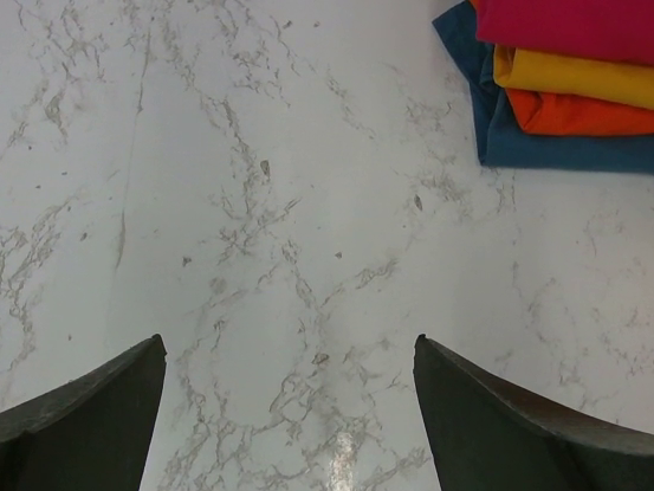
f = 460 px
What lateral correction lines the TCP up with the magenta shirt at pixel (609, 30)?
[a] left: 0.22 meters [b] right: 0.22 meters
[b]
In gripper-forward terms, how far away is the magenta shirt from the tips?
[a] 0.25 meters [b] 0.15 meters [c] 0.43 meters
[a]
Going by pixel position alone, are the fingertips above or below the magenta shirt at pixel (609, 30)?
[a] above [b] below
[b]
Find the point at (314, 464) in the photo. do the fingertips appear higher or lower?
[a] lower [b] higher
[b]
